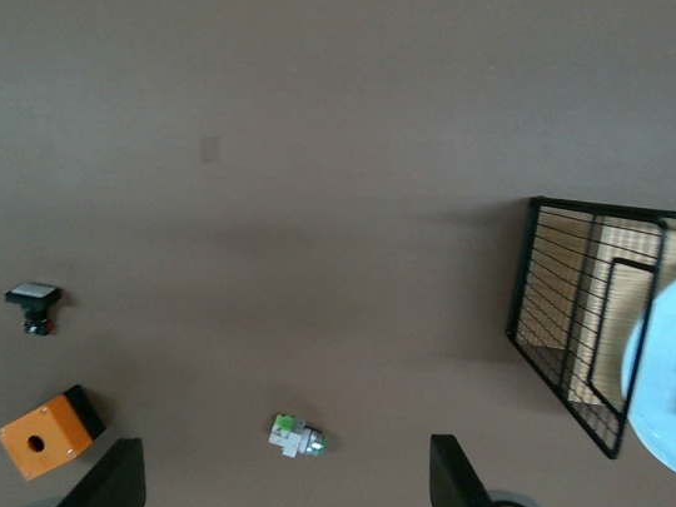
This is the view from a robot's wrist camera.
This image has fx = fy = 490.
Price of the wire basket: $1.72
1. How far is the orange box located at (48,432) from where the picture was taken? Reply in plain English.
I'd estimate 54.1 cm.
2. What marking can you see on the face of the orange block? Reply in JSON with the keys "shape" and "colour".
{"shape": "round", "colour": "black"}
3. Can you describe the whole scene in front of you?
I'm looking at a plain grey-brown surface with a few things spread across it. On the left are a small black device and an orange and black block, and a small white and green object sits near the bottom centre. On the right is a black wire basket with a light blue round item beside or inside it, and dark gripper fingers show at the bottom edge.
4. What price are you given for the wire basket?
$1.72
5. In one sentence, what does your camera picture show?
It shows a mostly bare grey-brown surface with a black wire basket, a light blue round item and a few small objects, seen past dark gripper fingers.
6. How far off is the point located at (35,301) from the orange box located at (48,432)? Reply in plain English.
15.3 cm
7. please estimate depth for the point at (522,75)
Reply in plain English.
Depth: 50.3 cm.
